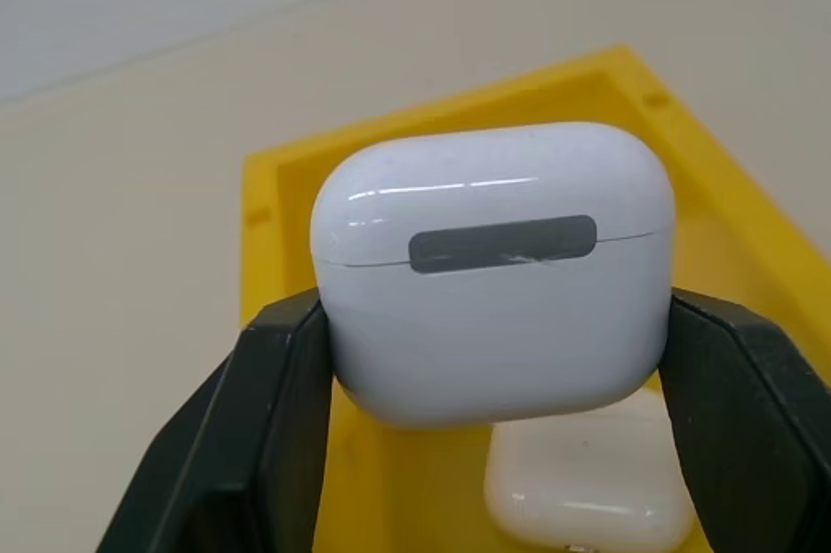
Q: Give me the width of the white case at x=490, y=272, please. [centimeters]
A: 4.7 centimeters
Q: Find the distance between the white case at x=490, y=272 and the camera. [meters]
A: 0.084 meters
